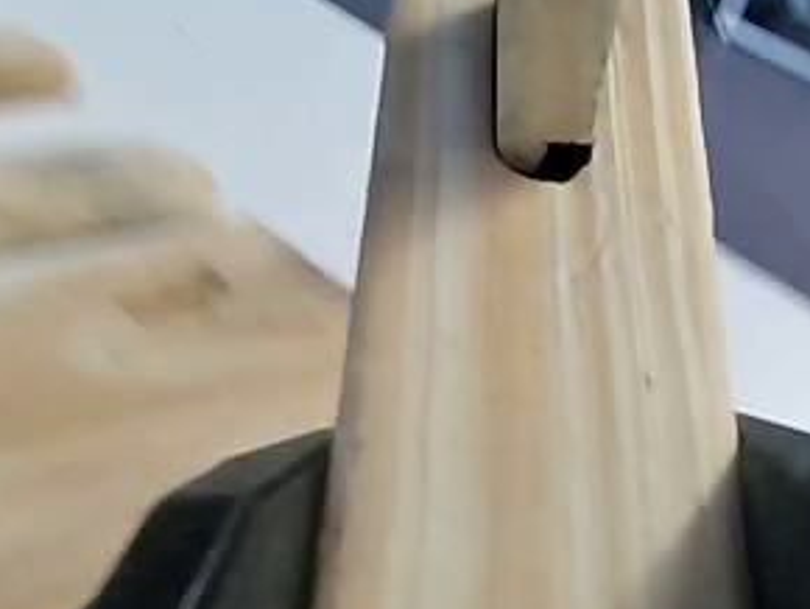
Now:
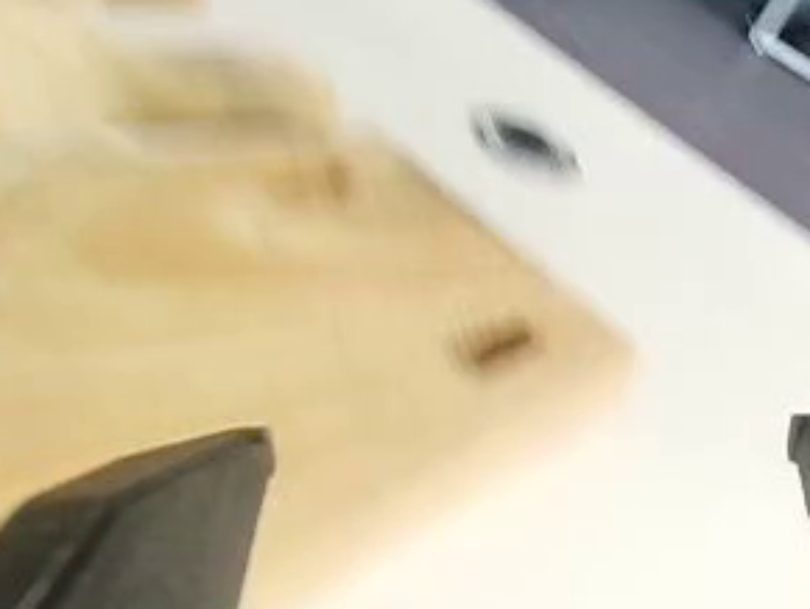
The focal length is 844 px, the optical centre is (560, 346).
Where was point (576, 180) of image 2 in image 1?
hidden
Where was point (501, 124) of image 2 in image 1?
hidden
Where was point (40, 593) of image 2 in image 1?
on the gripper
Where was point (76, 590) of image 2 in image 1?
on the gripper
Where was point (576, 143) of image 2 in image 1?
hidden
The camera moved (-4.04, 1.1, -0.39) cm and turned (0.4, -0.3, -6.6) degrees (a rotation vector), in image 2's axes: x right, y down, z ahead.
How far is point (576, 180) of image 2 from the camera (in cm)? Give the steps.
In image 1: hidden, so can't triangulate
Depth by eye ≈ 40.0 cm
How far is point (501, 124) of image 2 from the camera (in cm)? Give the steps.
In image 1: hidden, so can't triangulate
Depth by eye ≈ 41.0 cm
